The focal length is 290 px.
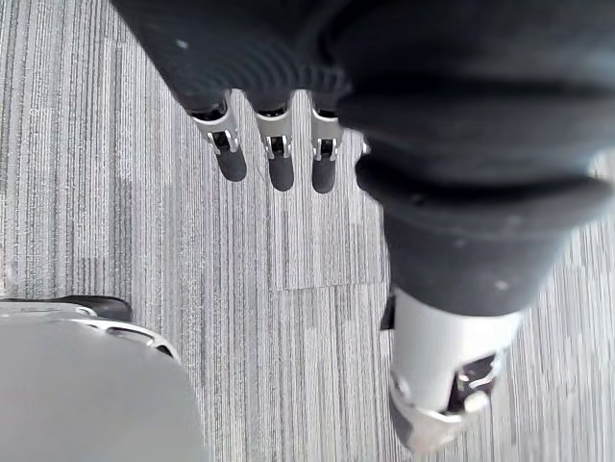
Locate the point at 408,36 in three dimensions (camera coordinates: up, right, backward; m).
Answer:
(0.028, 0.013, -0.039)

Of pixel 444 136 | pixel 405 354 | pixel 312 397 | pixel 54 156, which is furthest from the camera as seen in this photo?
pixel 312 397

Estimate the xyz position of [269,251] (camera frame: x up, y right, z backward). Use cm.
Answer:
(-2.3, -9.6, -61.2)

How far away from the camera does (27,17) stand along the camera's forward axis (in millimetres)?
458

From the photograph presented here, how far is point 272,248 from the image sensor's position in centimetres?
61.5

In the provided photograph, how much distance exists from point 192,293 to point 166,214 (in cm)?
15.3

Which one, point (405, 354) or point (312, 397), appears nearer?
point (405, 354)

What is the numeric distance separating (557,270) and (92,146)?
1619 millimetres

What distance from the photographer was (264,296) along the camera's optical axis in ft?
1.98

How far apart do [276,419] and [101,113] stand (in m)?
0.66

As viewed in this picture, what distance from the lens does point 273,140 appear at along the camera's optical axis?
15.3 cm

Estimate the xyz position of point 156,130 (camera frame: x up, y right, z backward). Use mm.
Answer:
(203, -292, -533)

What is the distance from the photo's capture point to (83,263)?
47.6cm

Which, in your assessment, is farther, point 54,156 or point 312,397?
point 312,397

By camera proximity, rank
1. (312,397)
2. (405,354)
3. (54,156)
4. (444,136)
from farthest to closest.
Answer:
(312,397), (54,156), (405,354), (444,136)

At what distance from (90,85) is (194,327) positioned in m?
0.46

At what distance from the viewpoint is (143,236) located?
0.51 metres

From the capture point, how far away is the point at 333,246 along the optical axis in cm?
68.2

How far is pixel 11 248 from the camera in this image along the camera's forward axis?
438 millimetres

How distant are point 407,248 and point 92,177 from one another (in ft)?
1.94

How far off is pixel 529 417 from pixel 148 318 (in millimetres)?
1320

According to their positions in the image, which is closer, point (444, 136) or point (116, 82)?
point (444, 136)

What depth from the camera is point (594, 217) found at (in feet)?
0.17
